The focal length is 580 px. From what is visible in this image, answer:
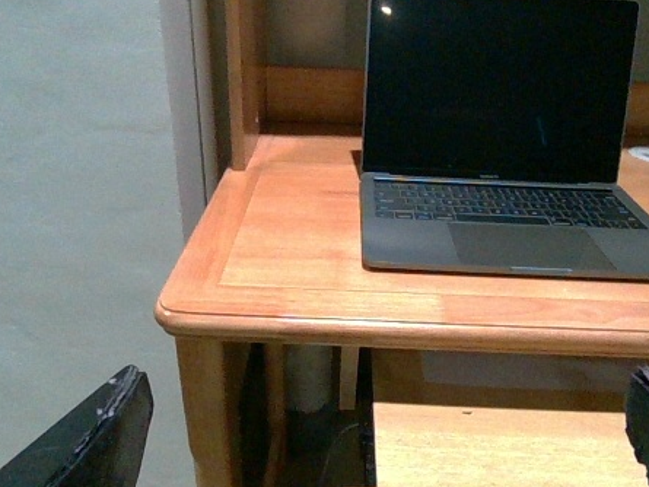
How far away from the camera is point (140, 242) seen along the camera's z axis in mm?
722

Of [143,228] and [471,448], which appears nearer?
[471,448]

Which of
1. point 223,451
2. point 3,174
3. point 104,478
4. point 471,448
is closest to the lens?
point 104,478

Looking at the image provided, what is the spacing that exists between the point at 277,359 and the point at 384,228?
0.455m

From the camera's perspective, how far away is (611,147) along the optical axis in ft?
2.092

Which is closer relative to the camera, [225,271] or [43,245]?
[225,271]

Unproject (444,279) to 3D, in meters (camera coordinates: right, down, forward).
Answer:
(0.093, 0.028, 0.453)

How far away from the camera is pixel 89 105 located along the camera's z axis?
25.45 inches

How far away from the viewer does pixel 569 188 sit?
61.8 cm

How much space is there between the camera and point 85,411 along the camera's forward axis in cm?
8.4

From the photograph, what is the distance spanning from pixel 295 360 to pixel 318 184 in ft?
1.508

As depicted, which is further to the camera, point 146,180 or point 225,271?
point 146,180

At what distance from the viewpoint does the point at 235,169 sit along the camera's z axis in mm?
655

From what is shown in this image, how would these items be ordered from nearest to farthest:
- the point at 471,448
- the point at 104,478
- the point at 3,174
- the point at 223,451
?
the point at 104,478, the point at 471,448, the point at 223,451, the point at 3,174

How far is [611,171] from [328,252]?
362 millimetres

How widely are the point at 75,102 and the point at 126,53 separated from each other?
0.082m

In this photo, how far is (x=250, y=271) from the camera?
0.460 m

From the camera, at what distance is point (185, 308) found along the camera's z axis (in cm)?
41.5

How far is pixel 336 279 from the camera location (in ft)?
1.482

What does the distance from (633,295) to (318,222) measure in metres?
0.270

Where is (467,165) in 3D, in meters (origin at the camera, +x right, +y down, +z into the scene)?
(0.158, -0.086, 0.642)

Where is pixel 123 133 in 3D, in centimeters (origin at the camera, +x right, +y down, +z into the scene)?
(-22.5, -12.3, 66.0)

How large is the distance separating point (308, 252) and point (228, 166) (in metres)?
0.220
